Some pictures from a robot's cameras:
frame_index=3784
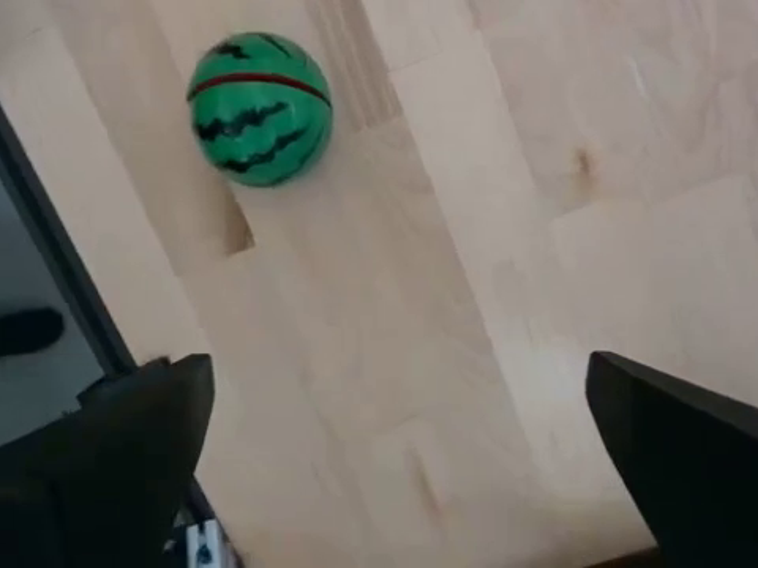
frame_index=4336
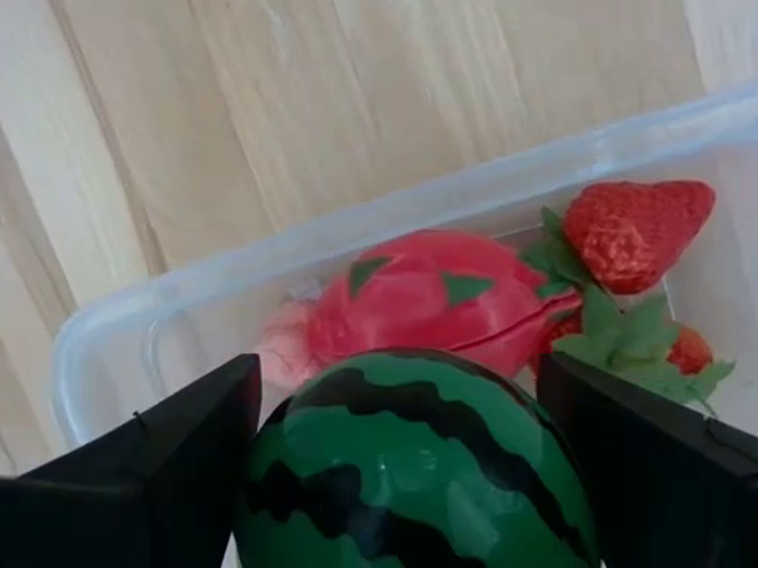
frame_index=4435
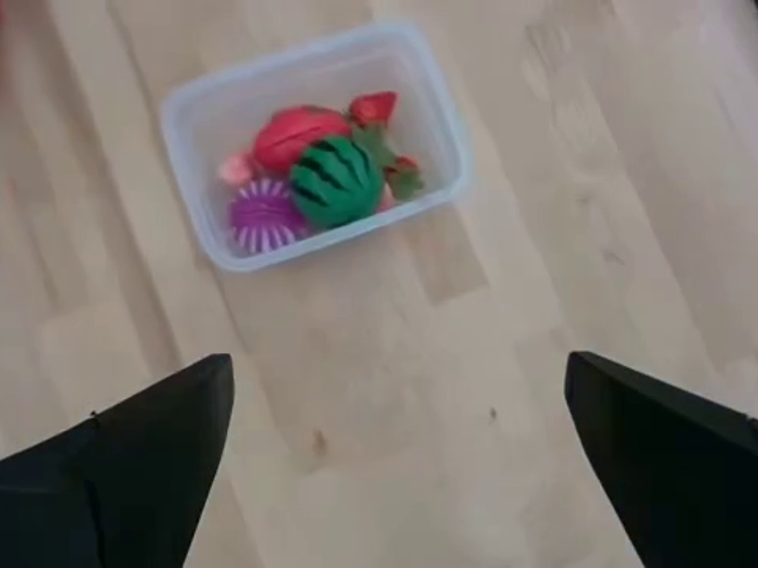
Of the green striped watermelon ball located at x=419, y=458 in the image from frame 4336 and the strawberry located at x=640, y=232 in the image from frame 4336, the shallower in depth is the green striped watermelon ball.
